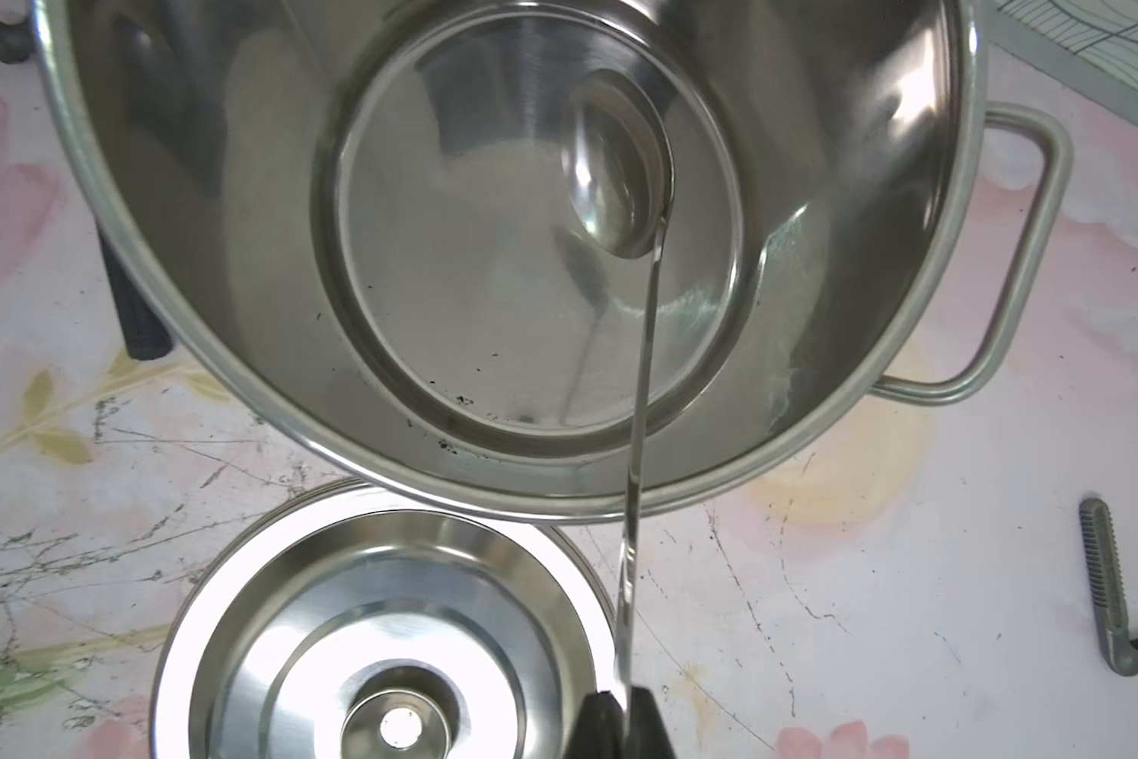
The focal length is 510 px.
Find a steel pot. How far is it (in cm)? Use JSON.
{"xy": [310, 135], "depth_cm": 26.3}
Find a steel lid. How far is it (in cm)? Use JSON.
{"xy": [387, 655], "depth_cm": 28.6}
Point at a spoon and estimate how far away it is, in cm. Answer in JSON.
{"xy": [615, 141], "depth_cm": 21.4}
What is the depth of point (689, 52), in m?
0.300
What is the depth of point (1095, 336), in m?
0.373
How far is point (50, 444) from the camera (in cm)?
27.3
